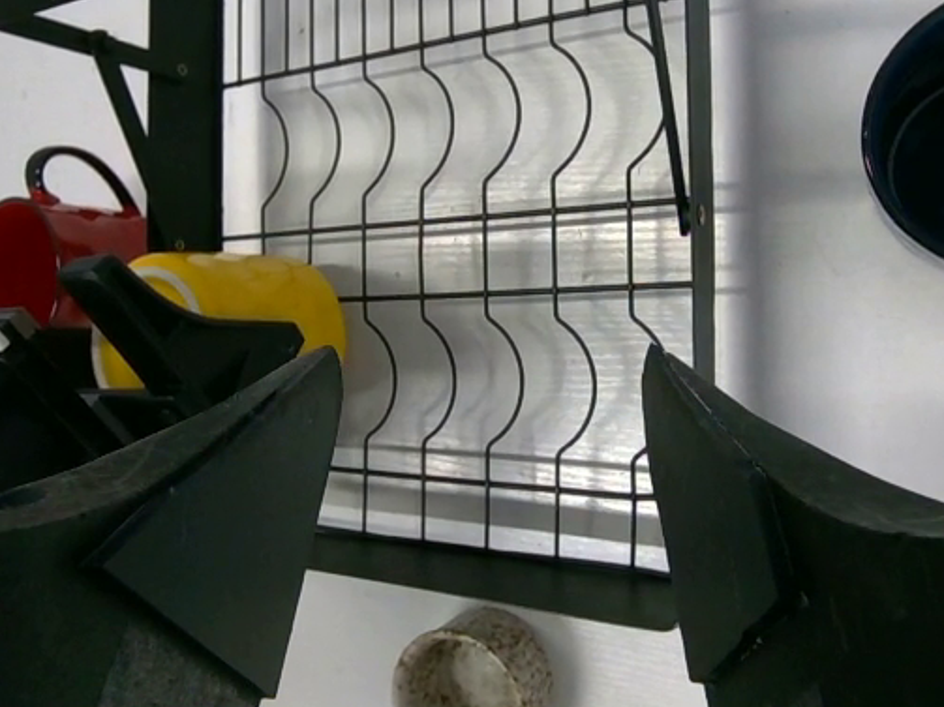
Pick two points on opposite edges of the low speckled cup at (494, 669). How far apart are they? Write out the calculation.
Real span ≈ 7.4 cm
Edges: (396, 669), (550, 669)
Span in the image = 550 - 396 = 154 px
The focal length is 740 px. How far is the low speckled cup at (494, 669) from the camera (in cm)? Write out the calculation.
Depth = focal length * real span / span in the image = 740 * 7.4 / 154 = 35.6 cm
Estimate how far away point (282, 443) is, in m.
0.11
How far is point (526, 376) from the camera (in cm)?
37.0
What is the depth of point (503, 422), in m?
0.37
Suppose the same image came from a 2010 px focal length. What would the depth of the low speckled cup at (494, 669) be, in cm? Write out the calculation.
Depth = focal length * real span / span in the image = 2010 * 7.4 / 154 = 96.6 cm
